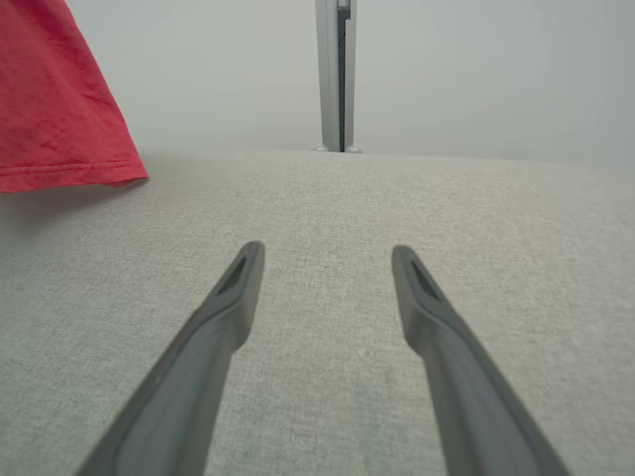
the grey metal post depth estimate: 58.8 centimetres
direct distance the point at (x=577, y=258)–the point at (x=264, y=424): 22.2 centimetres
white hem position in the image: white hem not visible
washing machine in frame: no
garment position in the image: (x=38, y=119)
